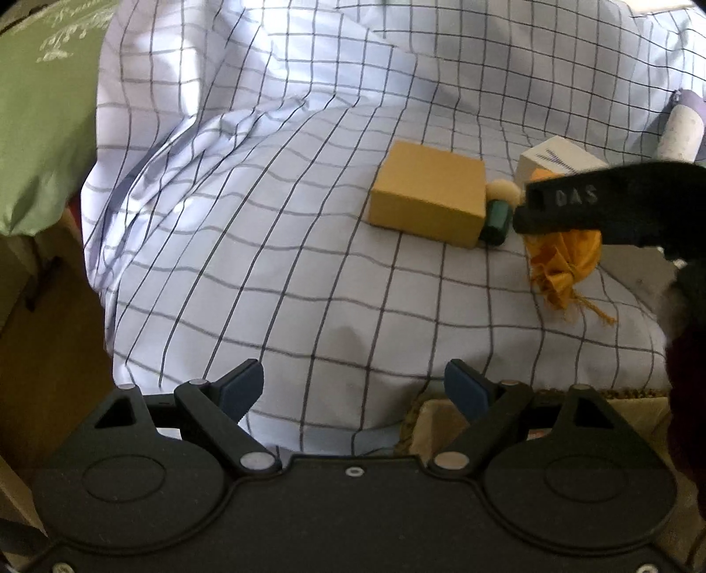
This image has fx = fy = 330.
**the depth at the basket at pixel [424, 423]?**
16.3 cm.

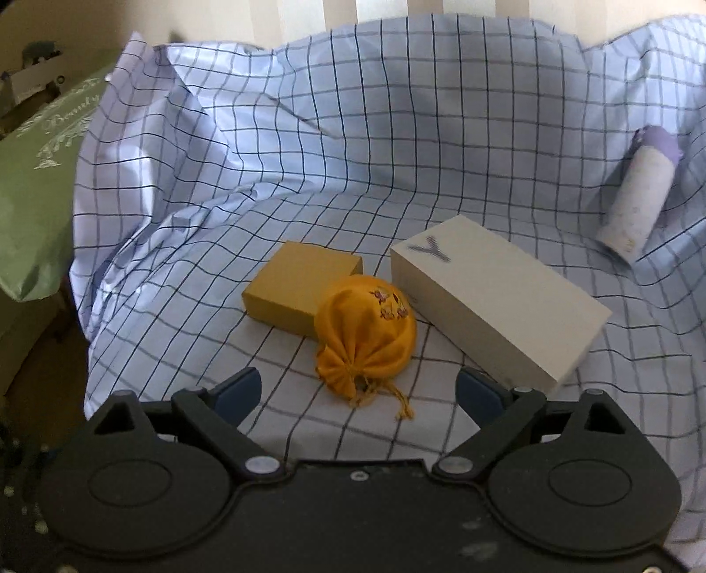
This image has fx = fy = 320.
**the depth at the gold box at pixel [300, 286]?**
28.2 cm.

